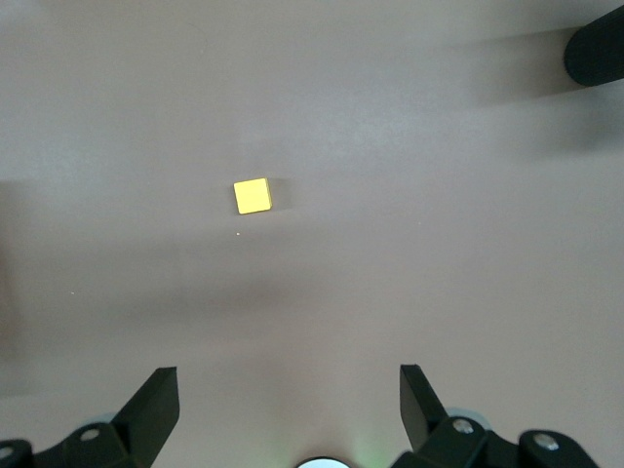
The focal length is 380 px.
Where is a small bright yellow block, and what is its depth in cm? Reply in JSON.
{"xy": [252, 192], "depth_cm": 58.8}
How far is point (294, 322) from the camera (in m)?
0.680
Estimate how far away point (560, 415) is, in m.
0.715
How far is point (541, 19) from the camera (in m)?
0.596
